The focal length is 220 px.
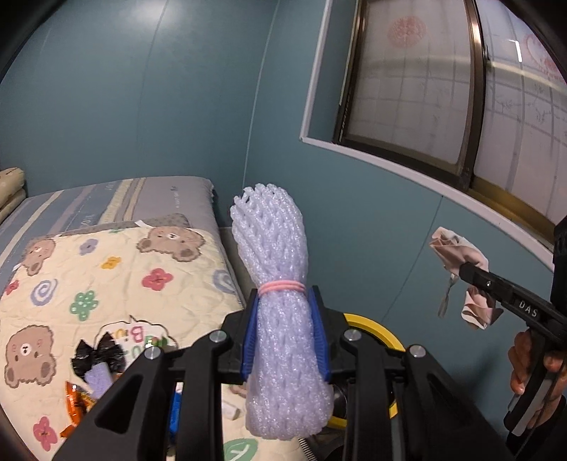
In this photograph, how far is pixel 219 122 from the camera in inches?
55.23

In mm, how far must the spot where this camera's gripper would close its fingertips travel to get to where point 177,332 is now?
368

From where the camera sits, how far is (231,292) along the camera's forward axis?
1.744ft

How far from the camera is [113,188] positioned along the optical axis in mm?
1113

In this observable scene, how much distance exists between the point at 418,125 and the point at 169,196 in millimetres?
1213

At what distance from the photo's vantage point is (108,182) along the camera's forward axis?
4.056ft

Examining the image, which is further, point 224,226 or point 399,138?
point 224,226

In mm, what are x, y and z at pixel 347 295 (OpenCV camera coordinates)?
(217, 185, 700)

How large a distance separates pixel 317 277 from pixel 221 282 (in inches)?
17.14

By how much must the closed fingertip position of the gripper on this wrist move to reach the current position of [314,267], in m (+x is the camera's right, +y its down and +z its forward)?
(0.127, 0.073, 0.750)

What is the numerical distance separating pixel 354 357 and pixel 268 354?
1.38 inches

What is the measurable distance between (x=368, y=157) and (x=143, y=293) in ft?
2.339

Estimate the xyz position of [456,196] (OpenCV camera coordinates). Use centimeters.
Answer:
(36.6, -9.4, 34.6)

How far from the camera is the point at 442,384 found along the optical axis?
4.5cm

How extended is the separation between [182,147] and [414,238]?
1569 millimetres

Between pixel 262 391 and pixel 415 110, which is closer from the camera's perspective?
pixel 262 391

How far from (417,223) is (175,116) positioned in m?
1.600

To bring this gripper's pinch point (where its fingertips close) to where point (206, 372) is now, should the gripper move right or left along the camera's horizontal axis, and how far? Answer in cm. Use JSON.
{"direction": "left", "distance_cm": 2.5}

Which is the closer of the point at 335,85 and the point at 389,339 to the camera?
the point at 389,339

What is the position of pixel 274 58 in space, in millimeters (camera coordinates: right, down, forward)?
(-60, -1228, 1086)

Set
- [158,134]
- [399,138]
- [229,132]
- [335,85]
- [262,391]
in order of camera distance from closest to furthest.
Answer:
[262,391] < [399,138] < [335,85] < [158,134] < [229,132]

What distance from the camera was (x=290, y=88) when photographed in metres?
0.939

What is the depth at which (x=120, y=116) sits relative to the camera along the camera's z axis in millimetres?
1036

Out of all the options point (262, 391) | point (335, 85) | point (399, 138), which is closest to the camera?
point (262, 391)

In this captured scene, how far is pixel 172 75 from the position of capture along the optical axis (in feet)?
3.459

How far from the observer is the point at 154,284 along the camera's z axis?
1.562ft

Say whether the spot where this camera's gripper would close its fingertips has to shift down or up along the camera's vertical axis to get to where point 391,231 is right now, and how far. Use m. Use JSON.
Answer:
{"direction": "up", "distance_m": 0.061}
